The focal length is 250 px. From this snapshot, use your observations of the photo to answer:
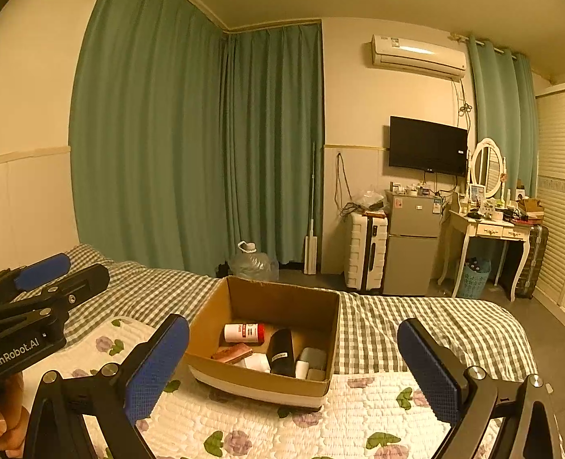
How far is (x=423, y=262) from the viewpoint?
1.698 metres

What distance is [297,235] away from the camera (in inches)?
93.24

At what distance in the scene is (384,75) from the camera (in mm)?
1771

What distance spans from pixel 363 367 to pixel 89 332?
0.577 metres

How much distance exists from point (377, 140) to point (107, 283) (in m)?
2.180

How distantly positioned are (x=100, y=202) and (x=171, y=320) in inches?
49.88

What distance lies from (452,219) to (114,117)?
246.9 centimetres

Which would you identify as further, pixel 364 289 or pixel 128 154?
pixel 364 289

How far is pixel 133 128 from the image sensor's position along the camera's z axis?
3.786ft

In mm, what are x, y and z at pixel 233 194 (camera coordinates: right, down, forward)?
(-469, -340, 2368)

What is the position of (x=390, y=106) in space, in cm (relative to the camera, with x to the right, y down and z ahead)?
(90.7, -107.5, 182.8)

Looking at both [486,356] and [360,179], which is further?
[360,179]

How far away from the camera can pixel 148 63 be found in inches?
44.24

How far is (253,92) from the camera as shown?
211.9cm

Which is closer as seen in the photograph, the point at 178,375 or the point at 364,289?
the point at 178,375

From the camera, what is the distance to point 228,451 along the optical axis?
240mm

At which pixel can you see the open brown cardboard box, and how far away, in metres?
[270,337], 0.456 metres

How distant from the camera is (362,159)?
79.05 inches
